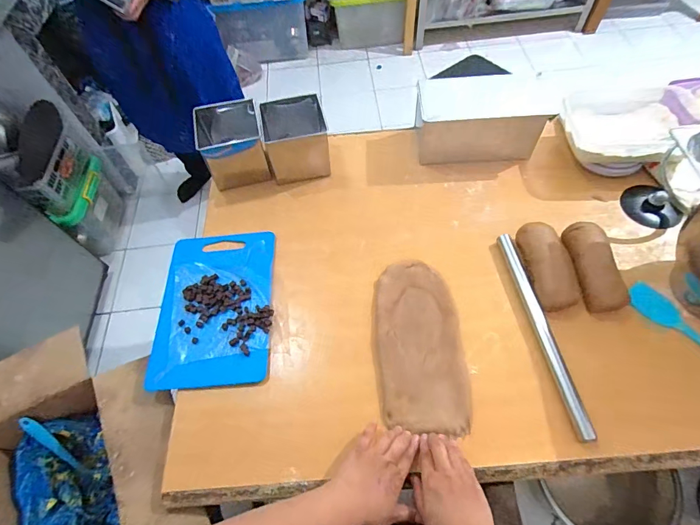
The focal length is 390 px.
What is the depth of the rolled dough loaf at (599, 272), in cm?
65.8
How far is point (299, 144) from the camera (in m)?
0.775
